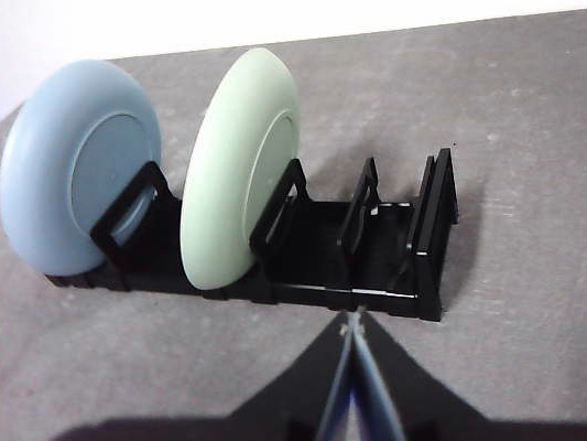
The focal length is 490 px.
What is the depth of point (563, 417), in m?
0.319
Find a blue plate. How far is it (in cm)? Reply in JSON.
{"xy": [82, 137], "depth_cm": 40.5}
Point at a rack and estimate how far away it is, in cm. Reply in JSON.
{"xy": [368, 250], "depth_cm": 44.8}
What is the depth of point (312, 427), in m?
0.074
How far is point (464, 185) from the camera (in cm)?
49.0
